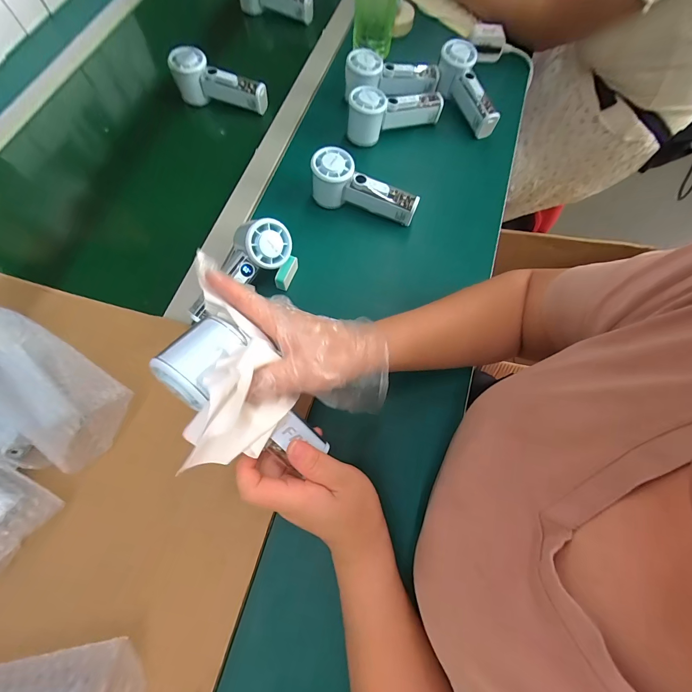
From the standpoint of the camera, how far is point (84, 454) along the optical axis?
1.148ft

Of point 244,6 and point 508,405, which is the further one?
point 244,6

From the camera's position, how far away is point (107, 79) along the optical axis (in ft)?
2.64

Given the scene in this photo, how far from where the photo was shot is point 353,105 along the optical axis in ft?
1.60

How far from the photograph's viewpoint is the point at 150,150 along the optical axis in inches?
39.33

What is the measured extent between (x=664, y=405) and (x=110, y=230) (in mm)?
1462

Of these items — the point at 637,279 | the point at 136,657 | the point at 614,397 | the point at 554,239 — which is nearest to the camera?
the point at 614,397

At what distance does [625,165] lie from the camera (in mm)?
725

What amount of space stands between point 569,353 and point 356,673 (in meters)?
0.30

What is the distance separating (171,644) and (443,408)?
1.139 feet

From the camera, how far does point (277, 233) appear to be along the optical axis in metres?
0.40

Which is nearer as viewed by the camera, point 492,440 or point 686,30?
point 492,440

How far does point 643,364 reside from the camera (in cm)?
20.6

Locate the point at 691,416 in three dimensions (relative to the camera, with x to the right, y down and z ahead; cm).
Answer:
(18.2, 3.7, 17.7)

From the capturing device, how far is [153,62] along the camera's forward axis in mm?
860

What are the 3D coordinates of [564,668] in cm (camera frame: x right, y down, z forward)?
(10.5, 15.5, 16.2)

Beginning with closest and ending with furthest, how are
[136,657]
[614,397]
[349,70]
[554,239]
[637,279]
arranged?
1. [614,397]
2. [637,279]
3. [136,657]
4. [349,70]
5. [554,239]

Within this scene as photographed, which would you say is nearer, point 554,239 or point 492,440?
point 492,440

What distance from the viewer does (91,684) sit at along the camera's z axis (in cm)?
25.3

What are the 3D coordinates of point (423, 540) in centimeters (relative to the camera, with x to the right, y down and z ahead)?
(6.0, 15.1, 26.1)

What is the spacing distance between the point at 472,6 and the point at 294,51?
0.39m

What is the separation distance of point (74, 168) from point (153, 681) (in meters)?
1.21

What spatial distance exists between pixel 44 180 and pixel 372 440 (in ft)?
3.94
